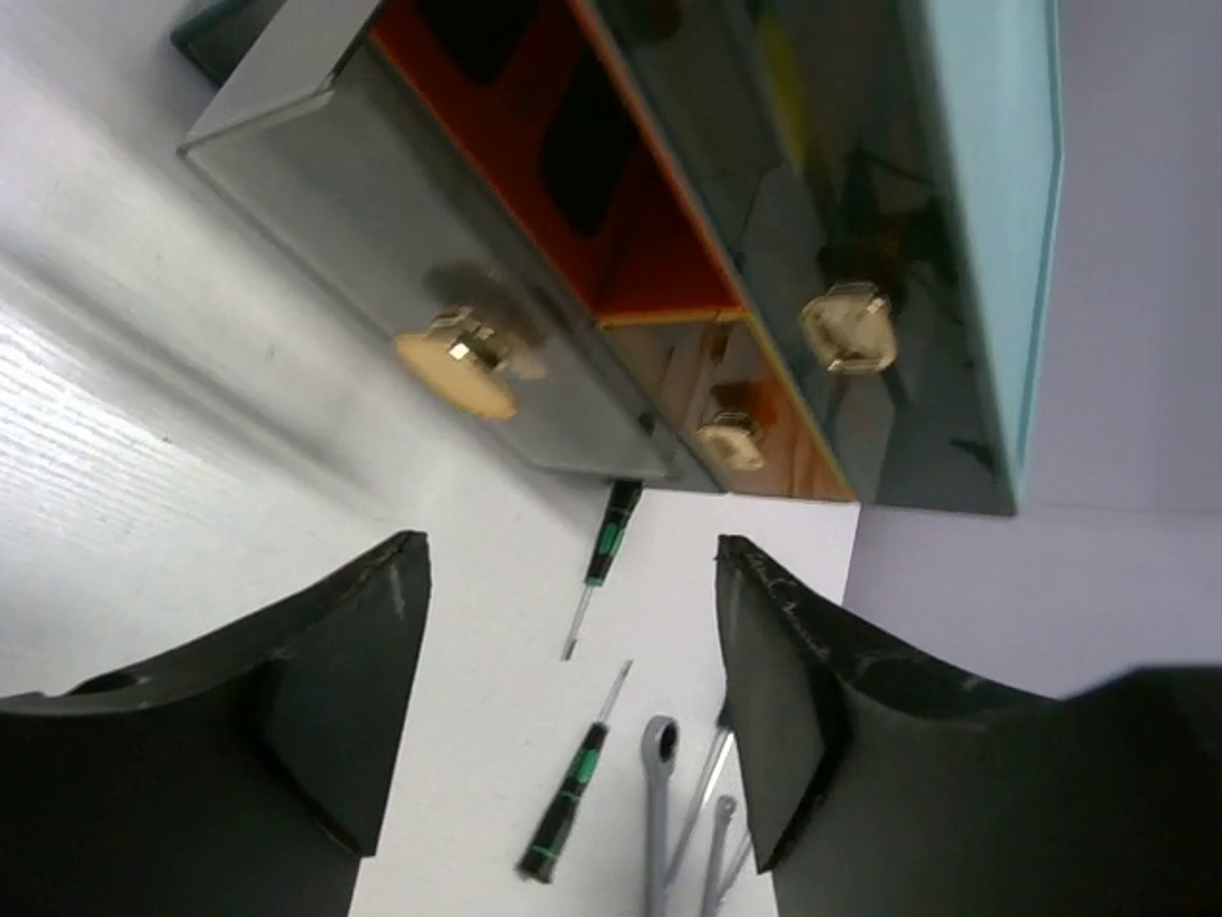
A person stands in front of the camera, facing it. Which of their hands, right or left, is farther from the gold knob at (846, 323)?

right

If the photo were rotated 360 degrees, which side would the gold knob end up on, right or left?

right

